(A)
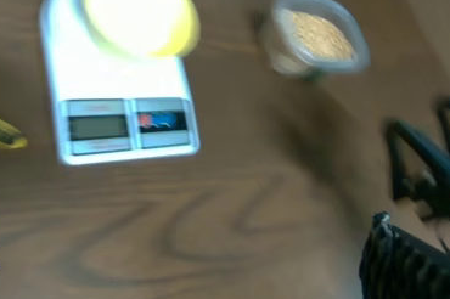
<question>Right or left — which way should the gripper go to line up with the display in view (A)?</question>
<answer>Left</answer>
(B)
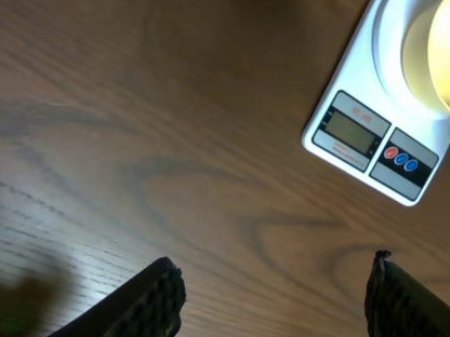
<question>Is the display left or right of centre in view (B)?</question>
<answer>Right</answer>
